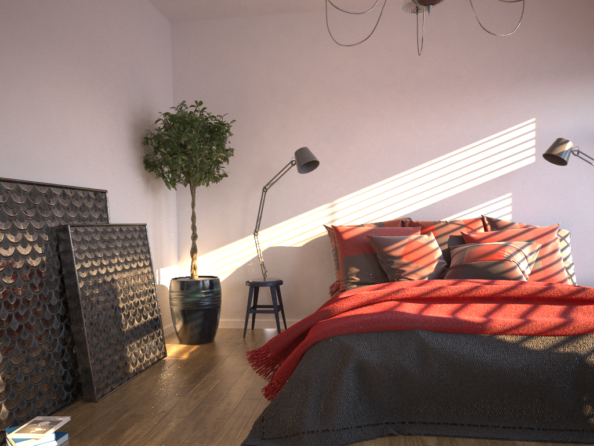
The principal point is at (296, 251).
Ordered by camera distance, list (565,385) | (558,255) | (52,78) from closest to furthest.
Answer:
(565,385), (52,78), (558,255)

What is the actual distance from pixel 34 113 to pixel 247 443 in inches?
83.5

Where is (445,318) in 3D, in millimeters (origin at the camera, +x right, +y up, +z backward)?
(727, -329, -2520)

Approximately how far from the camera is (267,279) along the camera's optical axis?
459cm

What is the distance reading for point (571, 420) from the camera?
233 cm

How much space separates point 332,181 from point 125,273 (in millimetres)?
2114

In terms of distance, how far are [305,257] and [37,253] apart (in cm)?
255

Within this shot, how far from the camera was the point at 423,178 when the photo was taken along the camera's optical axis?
182 inches

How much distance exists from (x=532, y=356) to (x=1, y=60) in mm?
2974

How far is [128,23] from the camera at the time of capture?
401 centimetres

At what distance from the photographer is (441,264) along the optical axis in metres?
3.91

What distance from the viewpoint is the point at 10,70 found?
2.67m

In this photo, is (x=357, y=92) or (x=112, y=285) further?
(x=357, y=92)

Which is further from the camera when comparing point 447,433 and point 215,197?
point 215,197

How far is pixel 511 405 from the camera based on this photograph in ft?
7.73

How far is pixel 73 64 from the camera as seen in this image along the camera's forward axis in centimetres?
325

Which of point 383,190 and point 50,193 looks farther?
point 383,190

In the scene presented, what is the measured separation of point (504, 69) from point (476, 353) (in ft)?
10.2

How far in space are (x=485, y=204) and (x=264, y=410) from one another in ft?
9.92

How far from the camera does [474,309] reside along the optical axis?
2.65 meters

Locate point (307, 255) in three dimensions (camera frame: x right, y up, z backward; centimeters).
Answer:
(10, -4, -481)

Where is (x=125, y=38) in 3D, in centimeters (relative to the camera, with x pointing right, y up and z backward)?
(-132, 164, -395)

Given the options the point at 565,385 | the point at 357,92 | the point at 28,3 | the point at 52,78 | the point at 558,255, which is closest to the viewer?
the point at 565,385
